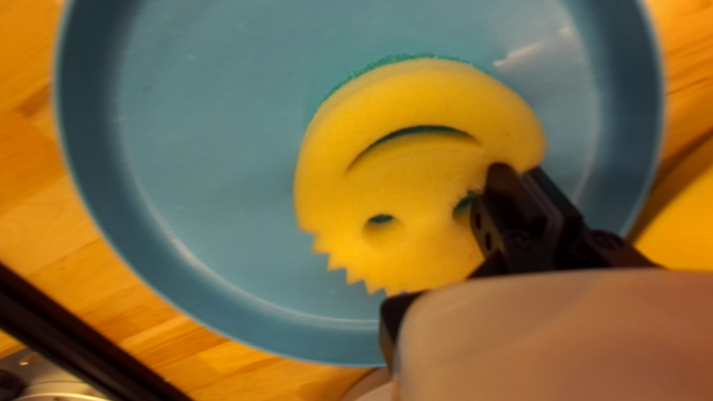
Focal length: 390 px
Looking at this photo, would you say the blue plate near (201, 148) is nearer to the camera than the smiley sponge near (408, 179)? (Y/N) N
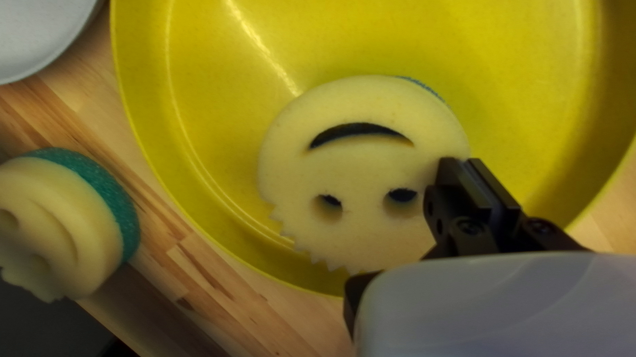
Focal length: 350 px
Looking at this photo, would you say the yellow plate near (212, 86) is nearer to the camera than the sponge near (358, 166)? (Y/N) N
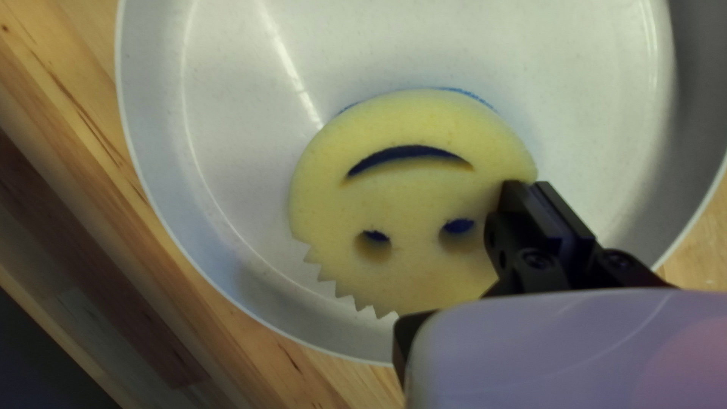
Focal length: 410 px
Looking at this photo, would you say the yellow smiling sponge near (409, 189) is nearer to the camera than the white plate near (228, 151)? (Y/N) Y
